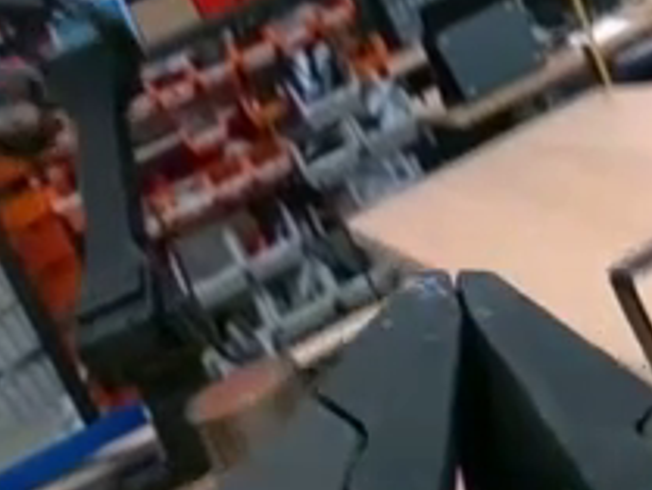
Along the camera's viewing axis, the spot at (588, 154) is 52.3 cm out.
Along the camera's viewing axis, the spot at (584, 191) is 46.2 cm out.
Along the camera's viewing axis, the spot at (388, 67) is 249.9 cm out.
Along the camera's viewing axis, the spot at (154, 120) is 243.5 cm out.
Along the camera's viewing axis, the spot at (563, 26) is 278.9 cm out.
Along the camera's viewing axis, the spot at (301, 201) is 249.5 cm out.
